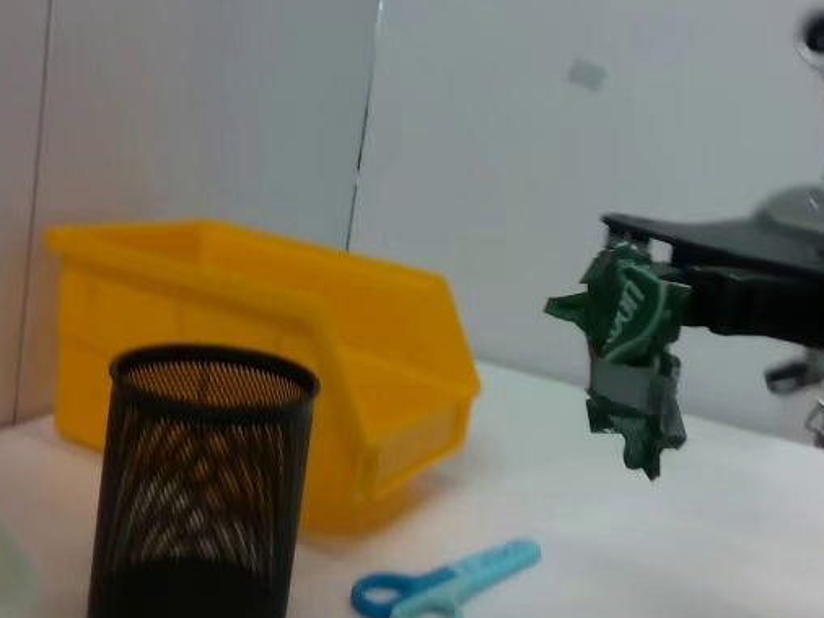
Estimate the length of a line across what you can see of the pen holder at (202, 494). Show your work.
Physical span ≈ 7.7 cm
Edge pixels: (100, 491), (301, 510)
Span in pixels = √((301 - 100)² + (510 - 491)²) = 202 px
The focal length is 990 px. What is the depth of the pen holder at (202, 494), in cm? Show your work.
Distance from the camera = focal length · physical span / span in pixels = 990 · 7.7 / 202 = 37.7 cm
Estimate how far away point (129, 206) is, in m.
0.650
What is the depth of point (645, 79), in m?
0.839
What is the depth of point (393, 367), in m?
0.603
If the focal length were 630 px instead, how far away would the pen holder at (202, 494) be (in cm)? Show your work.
Distance from the camera = focal length · physical span / span in pixels = 630 · 7.7 / 202 = 24.0 cm
